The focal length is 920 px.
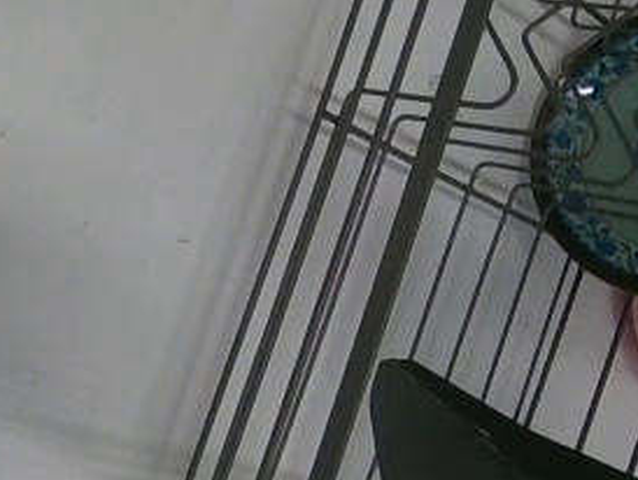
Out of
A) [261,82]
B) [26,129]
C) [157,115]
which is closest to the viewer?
[26,129]

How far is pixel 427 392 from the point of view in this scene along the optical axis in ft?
0.413

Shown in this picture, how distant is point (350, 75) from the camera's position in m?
0.417

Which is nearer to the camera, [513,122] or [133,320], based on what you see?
[133,320]

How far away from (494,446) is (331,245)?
1.053 ft

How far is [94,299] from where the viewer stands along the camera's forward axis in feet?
1.147

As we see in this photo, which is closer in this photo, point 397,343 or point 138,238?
point 138,238

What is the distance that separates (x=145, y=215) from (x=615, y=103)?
0.845 ft

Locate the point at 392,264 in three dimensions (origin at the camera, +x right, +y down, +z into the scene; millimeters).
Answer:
(23, 8, 304)

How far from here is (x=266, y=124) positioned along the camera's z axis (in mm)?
392

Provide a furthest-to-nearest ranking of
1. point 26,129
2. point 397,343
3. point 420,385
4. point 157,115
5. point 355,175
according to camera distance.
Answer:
point 397,343, point 355,175, point 157,115, point 26,129, point 420,385

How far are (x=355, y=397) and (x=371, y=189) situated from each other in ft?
0.508

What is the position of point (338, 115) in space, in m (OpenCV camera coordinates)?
(0.007, -0.054, 0.405)

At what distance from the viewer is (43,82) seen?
1.057ft

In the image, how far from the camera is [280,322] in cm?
37.7

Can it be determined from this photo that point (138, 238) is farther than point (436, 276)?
No

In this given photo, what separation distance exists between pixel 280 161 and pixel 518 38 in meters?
0.159

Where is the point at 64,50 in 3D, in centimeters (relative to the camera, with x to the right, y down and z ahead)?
(-9.3, -6.9, 32.5)

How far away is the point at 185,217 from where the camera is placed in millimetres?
371

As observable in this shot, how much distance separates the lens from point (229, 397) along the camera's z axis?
0.402m

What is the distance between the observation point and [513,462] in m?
0.101

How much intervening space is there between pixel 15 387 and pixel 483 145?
24.5 cm

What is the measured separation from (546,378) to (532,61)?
0.178m
